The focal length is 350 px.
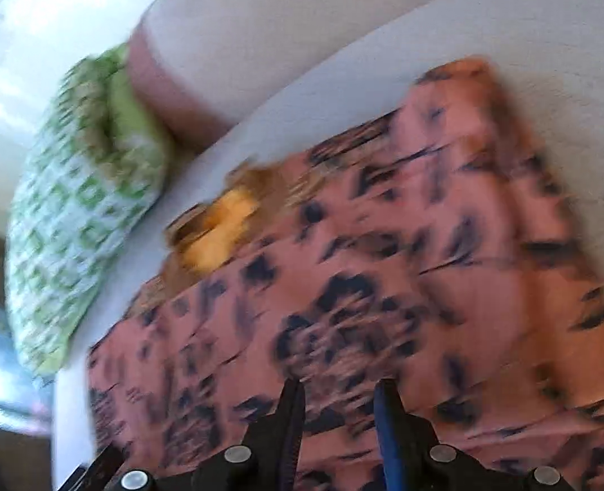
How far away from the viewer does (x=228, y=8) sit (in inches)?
13.24

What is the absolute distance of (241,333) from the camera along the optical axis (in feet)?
0.62

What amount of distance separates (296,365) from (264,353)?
23 millimetres

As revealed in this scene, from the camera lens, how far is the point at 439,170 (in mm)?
143

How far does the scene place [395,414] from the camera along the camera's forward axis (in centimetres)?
8.7

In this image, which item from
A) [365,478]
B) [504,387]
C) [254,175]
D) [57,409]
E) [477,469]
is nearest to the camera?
[477,469]

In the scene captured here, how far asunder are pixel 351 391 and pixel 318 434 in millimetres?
26

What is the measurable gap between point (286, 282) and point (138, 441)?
185mm

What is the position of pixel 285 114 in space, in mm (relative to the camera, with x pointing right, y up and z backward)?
(-19, 136, -338)

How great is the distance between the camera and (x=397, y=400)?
0.309 feet

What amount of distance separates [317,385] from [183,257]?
195 mm

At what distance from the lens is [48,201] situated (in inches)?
15.05

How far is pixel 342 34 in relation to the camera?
0.34 meters

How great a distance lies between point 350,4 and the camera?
1.045ft

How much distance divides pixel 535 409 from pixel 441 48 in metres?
0.27

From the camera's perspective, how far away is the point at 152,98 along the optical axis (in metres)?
0.43

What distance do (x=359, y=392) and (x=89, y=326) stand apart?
50.8cm

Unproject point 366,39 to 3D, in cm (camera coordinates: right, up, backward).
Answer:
(6.3, 22.5, -32.0)

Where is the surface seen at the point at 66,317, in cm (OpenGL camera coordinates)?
(-38.3, -9.8, -45.2)

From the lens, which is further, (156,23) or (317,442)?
(156,23)

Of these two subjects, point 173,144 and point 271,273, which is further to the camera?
point 173,144

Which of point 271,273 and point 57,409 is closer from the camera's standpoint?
point 271,273

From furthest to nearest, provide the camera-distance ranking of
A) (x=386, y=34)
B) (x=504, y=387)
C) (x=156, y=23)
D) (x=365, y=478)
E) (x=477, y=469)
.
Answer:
(x=156, y=23) > (x=386, y=34) > (x=365, y=478) > (x=504, y=387) > (x=477, y=469)
